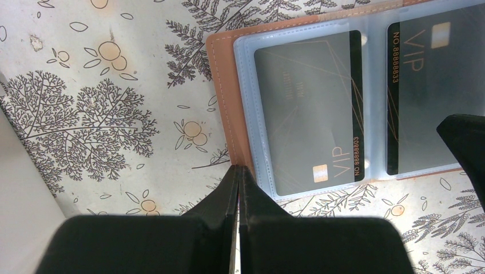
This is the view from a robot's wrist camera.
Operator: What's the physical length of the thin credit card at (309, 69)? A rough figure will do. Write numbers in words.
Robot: Eight centimetres.
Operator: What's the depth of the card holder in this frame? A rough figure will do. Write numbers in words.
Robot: Thirteen centimetres.
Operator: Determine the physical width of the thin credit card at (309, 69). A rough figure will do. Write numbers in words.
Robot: Five centimetres.
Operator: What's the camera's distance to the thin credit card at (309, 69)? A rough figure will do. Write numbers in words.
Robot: Twelve centimetres.
